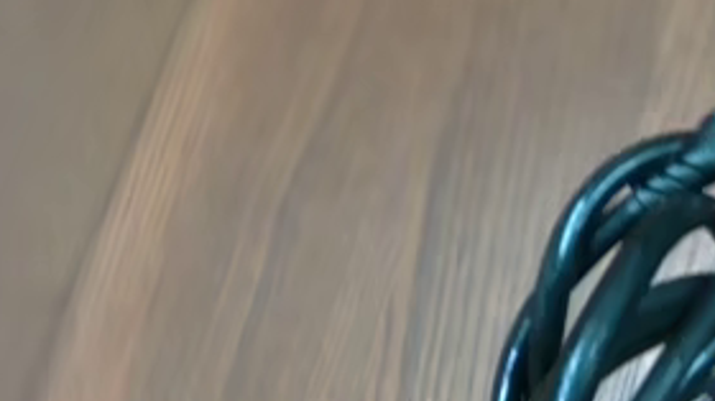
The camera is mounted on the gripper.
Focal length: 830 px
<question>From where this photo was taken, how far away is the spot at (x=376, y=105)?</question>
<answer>52.4 centimetres</answer>
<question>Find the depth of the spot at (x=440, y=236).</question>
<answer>46.3 centimetres</answer>
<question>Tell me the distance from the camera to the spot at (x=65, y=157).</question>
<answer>60.8 centimetres</answer>
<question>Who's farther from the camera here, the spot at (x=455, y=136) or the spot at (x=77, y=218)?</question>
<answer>the spot at (x=77, y=218)</answer>
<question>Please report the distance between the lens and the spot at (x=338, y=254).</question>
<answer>50.0 centimetres</answer>
